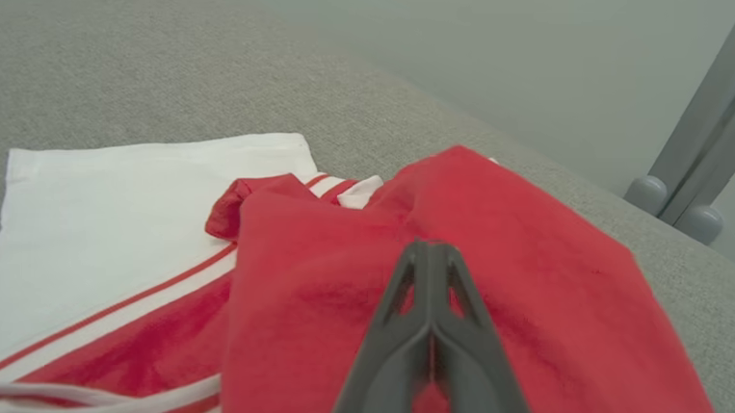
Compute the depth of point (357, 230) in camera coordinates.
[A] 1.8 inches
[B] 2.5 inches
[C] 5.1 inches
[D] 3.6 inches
C
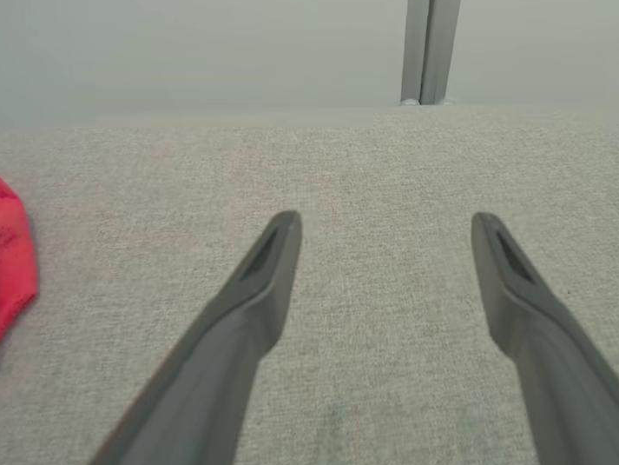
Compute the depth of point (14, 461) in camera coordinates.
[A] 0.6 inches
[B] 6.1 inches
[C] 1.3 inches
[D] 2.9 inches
B
